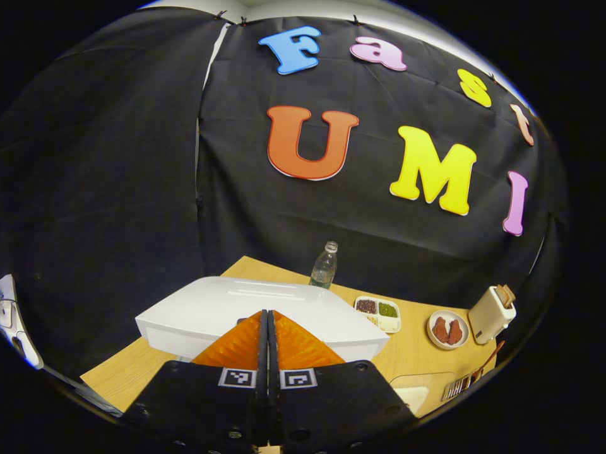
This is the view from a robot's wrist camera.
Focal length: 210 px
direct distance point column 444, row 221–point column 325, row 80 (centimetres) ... 69.7
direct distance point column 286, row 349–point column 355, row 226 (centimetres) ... 61.9
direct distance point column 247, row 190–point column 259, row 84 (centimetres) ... 47.3
